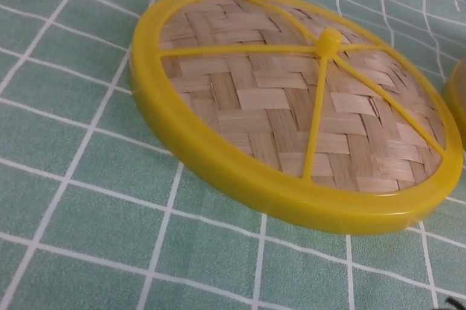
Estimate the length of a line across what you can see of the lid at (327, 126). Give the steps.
Physical span ≈ 20.4 cm
Endpoints: (133, 36), (454, 186)
Span in the image = √((454 - 133)² + (186 - 36)²) = 354 px
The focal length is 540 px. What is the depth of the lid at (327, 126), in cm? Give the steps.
Depth = focal length · physical span / span in the image = 540 · 20.4 / 354 = 31.1 cm
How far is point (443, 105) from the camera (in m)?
0.379
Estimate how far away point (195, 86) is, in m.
0.289
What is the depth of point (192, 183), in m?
0.269
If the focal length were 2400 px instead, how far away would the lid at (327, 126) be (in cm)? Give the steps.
Depth = focal length · physical span / span in the image = 2400 · 20.4 / 354 = 138.3 cm
